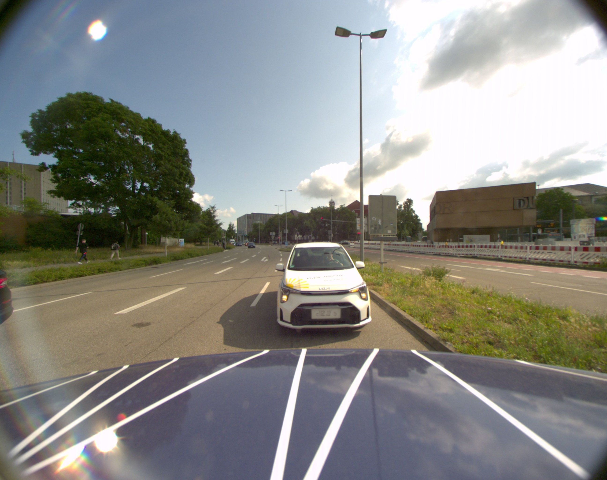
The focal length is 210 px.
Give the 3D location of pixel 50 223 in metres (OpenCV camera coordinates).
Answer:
(-31.17, -2.36, 26.19)

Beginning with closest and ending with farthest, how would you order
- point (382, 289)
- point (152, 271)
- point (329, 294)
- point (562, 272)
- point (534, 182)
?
point (329, 294), point (382, 289), point (562, 272), point (152, 271), point (534, 182)

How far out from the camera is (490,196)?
2464 centimetres

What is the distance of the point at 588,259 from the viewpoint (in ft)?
49.1

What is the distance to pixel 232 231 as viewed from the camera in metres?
48.7

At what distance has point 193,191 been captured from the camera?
29.7 meters

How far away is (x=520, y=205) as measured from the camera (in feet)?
77.5

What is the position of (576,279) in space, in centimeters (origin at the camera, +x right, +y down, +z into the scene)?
(1084, 146, 851)

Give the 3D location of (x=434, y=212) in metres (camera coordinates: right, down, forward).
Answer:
(18.65, -4.25, 30.60)

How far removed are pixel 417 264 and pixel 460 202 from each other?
685 inches

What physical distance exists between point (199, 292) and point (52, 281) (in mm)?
7315

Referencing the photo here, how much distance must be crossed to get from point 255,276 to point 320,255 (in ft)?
21.1

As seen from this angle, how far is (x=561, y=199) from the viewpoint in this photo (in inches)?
3003

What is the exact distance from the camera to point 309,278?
399 cm

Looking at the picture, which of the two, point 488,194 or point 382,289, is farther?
point 488,194

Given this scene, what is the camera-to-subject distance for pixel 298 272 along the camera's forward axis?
5.21 meters

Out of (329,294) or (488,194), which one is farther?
(488,194)

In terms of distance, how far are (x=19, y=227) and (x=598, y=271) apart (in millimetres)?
47021

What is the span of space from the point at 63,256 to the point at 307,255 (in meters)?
23.0

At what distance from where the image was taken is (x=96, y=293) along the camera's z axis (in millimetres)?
7816

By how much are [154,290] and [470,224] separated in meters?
31.2

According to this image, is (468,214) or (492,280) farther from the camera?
(468,214)

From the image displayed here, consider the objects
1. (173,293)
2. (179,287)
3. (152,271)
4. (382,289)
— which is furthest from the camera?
(152,271)
